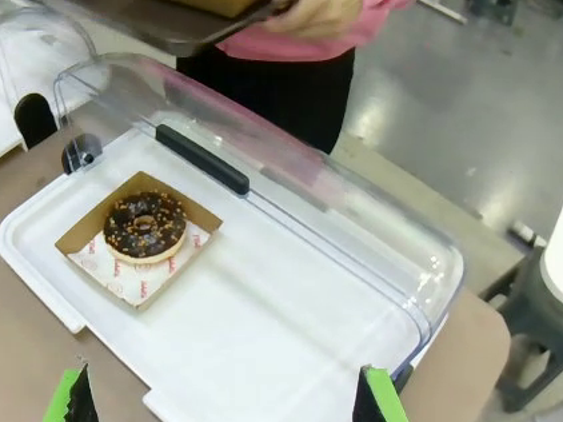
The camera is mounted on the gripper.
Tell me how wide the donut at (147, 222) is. approx. 92 mm
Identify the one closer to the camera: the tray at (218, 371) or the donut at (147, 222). the tray
